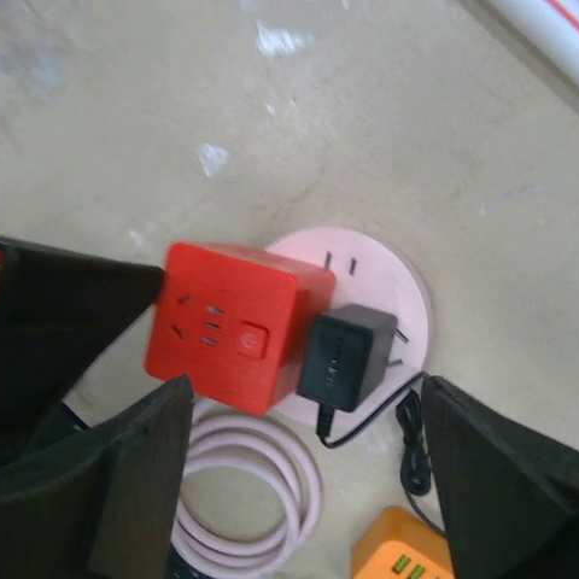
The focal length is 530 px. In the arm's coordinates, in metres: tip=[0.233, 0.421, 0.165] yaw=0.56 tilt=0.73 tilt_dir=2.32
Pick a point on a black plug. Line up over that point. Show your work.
Black plug: at (346, 354)
Spot straight below the gripper: (337, 346)
Error right in the image ≈ 0.004 m
Error up in the image ≈ -0.003 m
Image right, in the arm's axes = (cos(yaw), sin(yaw)) = (cos(0.56), sin(0.56)) = (0.847, 0.531)
Image up, in the arm's axes = (-sin(yaw), cos(yaw)) = (-0.531, 0.847)
Move = error right × image right + error up × image up = 0.004 × (0.847, 0.531) + (-0.003) × (-0.531, 0.847) = (0.005, 0.000) m
Target = tip + move = (0.233, 0.421) + (0.005, 0.000) = (0.238, 0.421) m
Length of the move = √(0.005² + 0.000²) = 0.005 m
Lined up before moving (within 0.02 m)? 0.005 < 0.02, so yes
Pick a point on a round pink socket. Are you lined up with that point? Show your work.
Round pink socket: at (391, 284)
Spot straight below the gripper: (337, 346)
Error right in the image ≈ 0.019 m
Error up in the image ≈ 0.020 m
Image right, in the arm's axes = (cos(yaw), sin(yaw)) = (cos(0.56), sin(0.56)) = (0.847, 0.531)
Image up, in the arm's axes = (-sin(yaw), cos(yaw)) = (-0.531, 0.847)
Move = error right × image right + error up × image up = 0.019 × (0.847, 0.531) + 0.020 × (-0.531, 0.847) = (0.005, 0.027) m
Target = tip + move = (0.233, 0.421) + (0.005, 0.027) = (0.238, 0.448) m
Length of the move = √(0.005² + 0.027²) = 0.027 m
Lined up (within 0.02 m)? 0.027 ≥ 0.02, so no
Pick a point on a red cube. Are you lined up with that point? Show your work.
Red cube: at (234, 326)
Spot straight below the gripper: (337, 346)
Error right in the image ≈ -0.040 m
Error up in the image ≈ 0.008 m
Image right, in the arm's axes = (cos(yaw), sin(yaw)) = (cos(0.56), sin(0.56)) = (0.847, 0.531)
Image up, in the arm's axes = (-sin(yaw), cos(yaw)) = (-0.531, 0.847)
Move = error right × image right + error up × image up = -0.040 × (0.847, 0.531) + 0.008 × (-0.531, 0.847) = (-0.038, -0.014) m
Target = tip + move = (0.233, 0.421) + (-0.038, -0.014) = (0.195, 0.407) m
Length of the move = √((-0.038)² + (-0.014)²) = 0.040 m
Lined up (within 0.02 m)? 0.040 ≥ 0.02, so no
